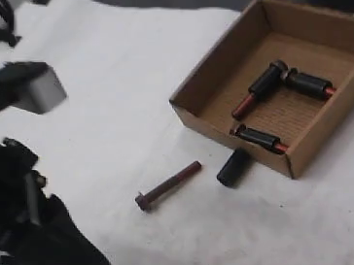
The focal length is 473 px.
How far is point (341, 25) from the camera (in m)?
0.47
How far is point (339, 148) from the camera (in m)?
0.43
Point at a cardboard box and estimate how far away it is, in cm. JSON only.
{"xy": [345, 100], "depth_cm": 42.4}
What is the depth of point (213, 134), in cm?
47.3
